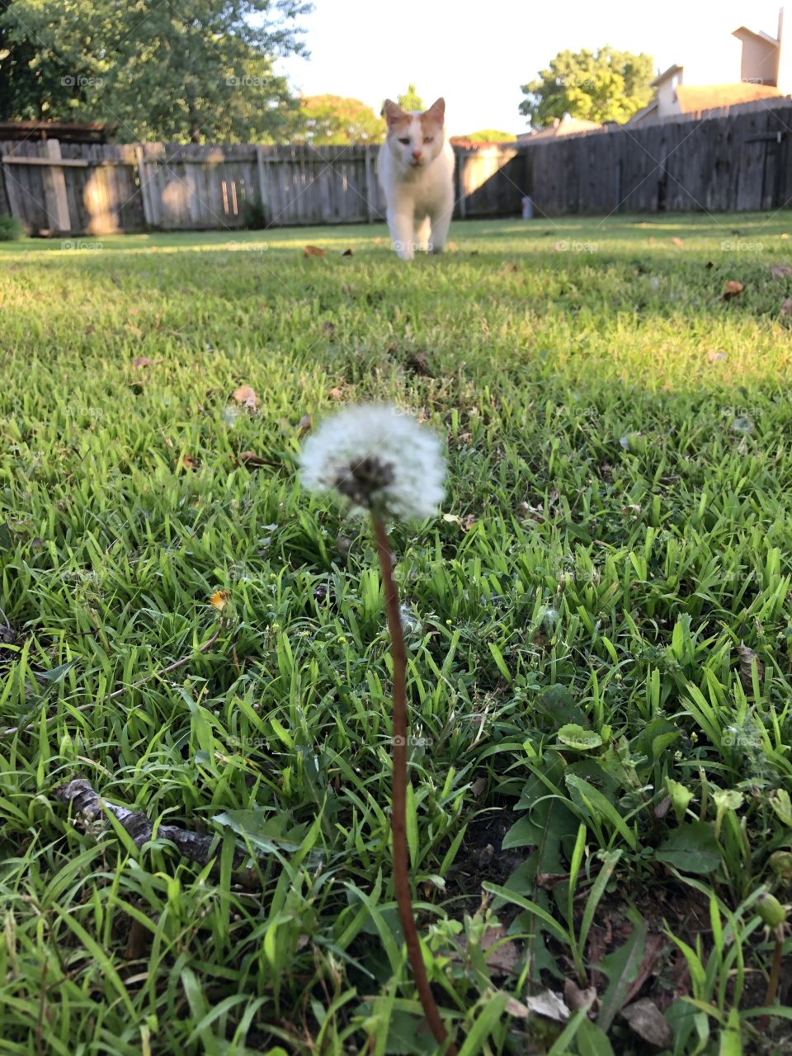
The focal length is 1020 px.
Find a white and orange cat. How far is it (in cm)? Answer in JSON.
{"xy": [417, 177], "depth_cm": 220.9}
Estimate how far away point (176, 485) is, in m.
1.275
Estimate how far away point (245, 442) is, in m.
1.343
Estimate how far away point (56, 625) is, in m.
1.175
